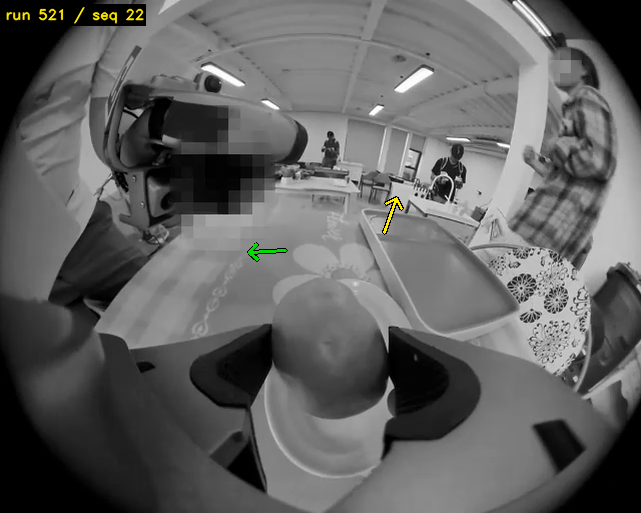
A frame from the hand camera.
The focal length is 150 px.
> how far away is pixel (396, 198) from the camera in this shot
3.80 metres
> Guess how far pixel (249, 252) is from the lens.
0.22 metres
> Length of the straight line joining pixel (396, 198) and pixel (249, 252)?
4.40 metres
